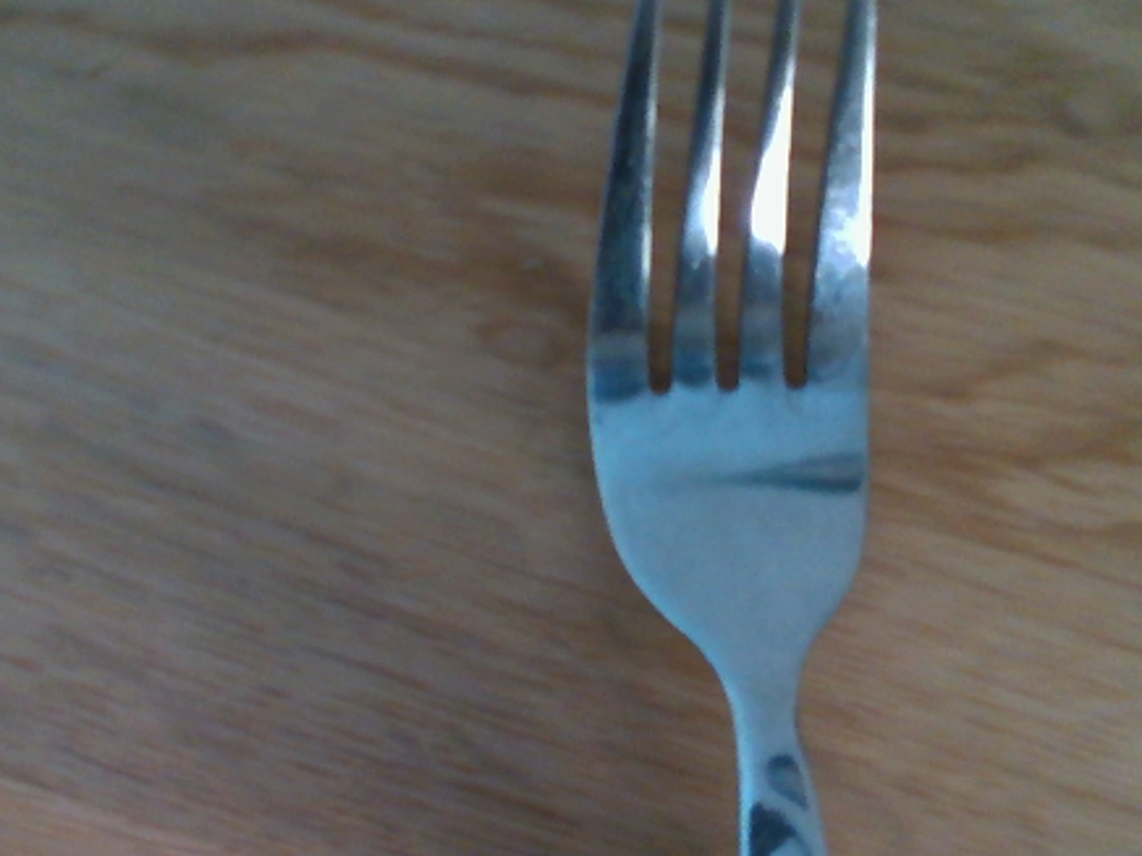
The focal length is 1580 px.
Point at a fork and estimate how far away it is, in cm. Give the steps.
Position in the image: (734, 496)
Edges: (601, 492), (866, 495)
Apparent span = sqrt((866 - 601)^2 + (495 - 492)^2) = 265 px
Physical span: about 2.7 cm
Depth = focal length * physical span / apparent span = 1580 * 2.7 / 265 = 16.1 cm
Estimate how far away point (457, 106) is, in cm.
16.5
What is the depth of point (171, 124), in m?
0.166
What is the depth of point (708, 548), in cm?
15.9
